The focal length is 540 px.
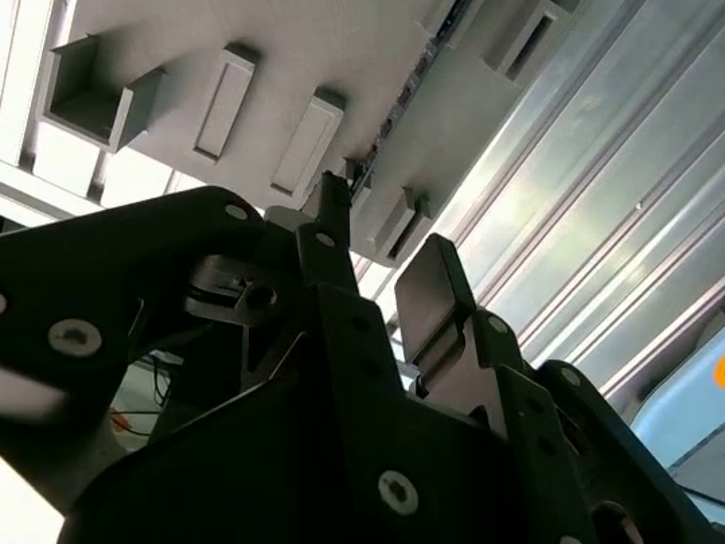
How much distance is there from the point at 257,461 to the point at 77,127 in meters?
0.225

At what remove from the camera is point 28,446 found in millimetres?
64

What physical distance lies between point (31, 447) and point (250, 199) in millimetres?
240

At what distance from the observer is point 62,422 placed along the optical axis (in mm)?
65

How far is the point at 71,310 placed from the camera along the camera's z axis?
0.072 m

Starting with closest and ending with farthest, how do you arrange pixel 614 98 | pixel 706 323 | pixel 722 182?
pixel 614 98, pixel 722 182, pixel 706 323

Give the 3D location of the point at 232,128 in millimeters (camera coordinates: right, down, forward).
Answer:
(-66, -73, 268)

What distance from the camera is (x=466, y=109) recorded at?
269 millimetres

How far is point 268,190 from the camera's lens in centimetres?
28.8

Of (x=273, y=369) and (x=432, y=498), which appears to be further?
(x=273, y=369)

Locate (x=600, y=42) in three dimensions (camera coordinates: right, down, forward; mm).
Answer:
(114, -110, 257)

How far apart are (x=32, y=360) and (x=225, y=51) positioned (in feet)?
0.701

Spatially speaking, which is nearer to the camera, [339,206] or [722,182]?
[339,206]

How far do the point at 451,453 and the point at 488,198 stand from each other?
0.236 meters

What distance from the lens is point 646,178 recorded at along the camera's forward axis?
0.294 m

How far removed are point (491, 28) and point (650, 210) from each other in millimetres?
140

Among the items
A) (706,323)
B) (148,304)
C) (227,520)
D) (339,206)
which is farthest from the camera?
(706,323)

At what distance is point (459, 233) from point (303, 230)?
0.678ft

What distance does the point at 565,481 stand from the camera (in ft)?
0.275

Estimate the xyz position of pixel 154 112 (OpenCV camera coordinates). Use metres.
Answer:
(-0.108, -0.082, 0.270)

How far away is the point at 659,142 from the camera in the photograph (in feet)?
0.928

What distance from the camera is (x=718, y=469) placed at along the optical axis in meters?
0.369

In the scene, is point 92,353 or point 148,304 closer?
point 92,353
